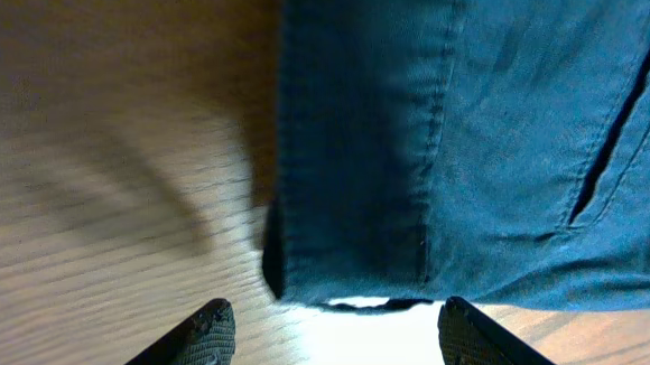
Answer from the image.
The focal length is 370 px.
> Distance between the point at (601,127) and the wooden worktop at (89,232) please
Just about 14.5 centimeters.
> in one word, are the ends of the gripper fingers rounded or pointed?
rounded
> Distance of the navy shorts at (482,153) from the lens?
Around 9.6 centimeters.
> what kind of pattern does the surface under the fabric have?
wood grain
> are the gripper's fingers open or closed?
open
